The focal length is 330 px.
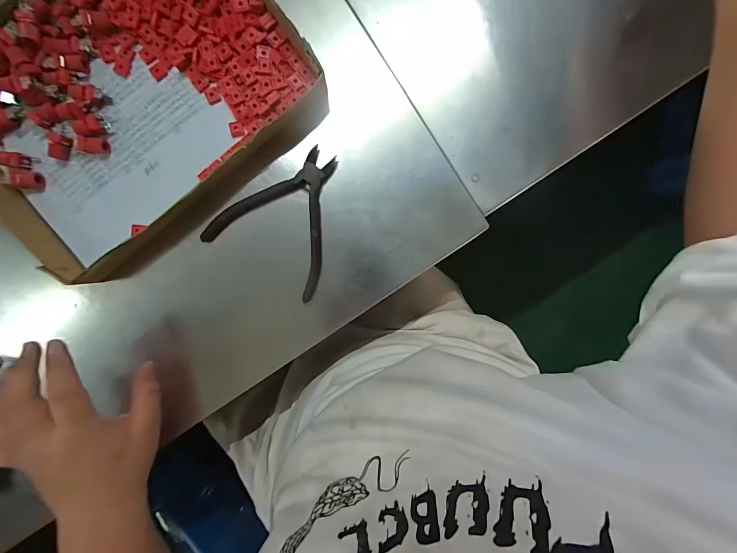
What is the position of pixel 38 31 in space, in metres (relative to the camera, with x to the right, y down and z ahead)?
(-0.302, -0.224, 0.300)

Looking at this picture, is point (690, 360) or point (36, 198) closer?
point (690, 360)

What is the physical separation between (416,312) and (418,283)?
4.1 cm

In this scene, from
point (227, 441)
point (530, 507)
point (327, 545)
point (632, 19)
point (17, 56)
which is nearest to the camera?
point (530, 507)

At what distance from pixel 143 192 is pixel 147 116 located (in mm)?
75

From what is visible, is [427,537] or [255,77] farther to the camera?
[255,77]

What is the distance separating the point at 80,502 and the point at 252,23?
449mm

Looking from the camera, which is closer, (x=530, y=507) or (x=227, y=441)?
(x=530, y=507)

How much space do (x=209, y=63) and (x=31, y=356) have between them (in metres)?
0.298

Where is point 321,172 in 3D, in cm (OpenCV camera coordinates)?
(-4.7, -10.4, 32.7)

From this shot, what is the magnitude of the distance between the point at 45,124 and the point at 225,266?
0.687 feet

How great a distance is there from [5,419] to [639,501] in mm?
419

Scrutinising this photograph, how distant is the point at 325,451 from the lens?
335 millimetres

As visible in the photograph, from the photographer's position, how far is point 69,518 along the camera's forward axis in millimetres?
271

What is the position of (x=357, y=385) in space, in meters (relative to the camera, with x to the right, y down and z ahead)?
(-0.013, 0.123, 0.371)

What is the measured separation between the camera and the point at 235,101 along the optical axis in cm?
32.0

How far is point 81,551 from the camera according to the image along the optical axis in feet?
0.910

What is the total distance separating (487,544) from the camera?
0.612 ft

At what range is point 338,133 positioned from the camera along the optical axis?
33.8 centimetres

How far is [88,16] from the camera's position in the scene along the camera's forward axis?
0.306 meters

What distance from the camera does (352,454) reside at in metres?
0.310

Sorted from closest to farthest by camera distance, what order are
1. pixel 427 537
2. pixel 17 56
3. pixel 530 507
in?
pixel 530 507, pixel 427 537, pixel 17 56

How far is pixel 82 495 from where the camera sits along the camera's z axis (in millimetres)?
275
